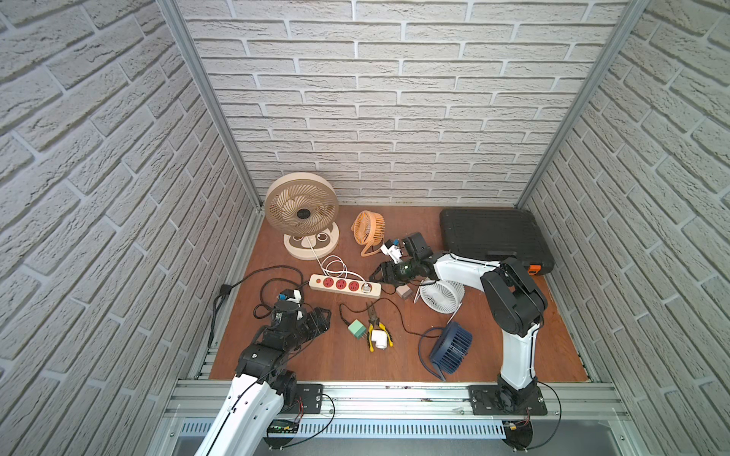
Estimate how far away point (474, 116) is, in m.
0.952
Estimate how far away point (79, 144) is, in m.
0.500
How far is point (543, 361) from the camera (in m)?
0.824
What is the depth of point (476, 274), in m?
0.588
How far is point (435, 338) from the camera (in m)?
0.858
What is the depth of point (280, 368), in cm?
57.0
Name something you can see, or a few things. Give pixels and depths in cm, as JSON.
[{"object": "green plug adapter", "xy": [356, 328], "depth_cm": 85.9}, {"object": "large beige desk fan", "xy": [303, 207], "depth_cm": 87.3}, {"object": "navy blue desk fan", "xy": [450, 347], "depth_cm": 71.9}, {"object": "white plug adapter", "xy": [380, 336], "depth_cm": 84.2}, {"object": "yellow handled pliers", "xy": [373, 322], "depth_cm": 88.6}, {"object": "navy fan black cable", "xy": [435, 327], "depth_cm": 88.6}]
